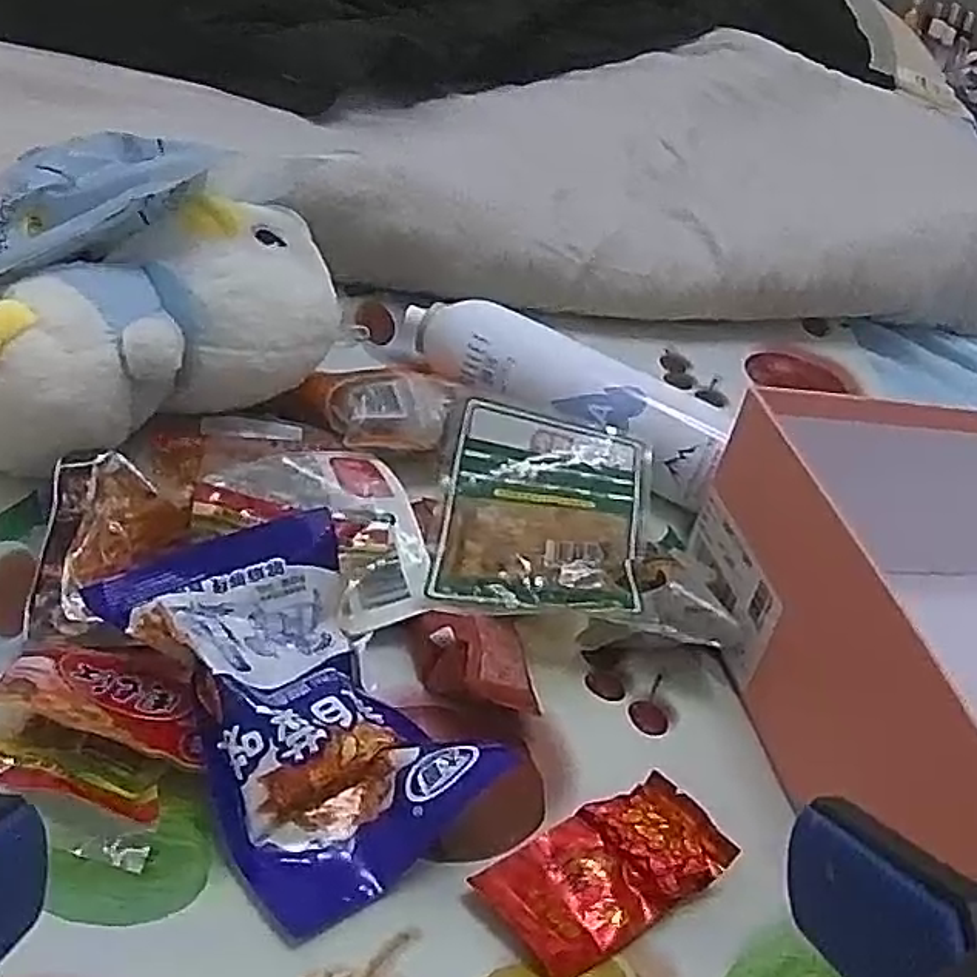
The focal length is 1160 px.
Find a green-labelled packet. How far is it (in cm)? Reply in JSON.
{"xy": [547, 506], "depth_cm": 58.2}
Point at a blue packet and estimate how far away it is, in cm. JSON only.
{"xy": [324, 768], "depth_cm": 42.8}
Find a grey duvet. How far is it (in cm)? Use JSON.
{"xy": [578, 174], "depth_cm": 80.1}
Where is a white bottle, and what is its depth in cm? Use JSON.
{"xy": [563, 382], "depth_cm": 63.8}
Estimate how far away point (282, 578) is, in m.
0.488
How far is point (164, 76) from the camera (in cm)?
79.6
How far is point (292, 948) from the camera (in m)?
0.390
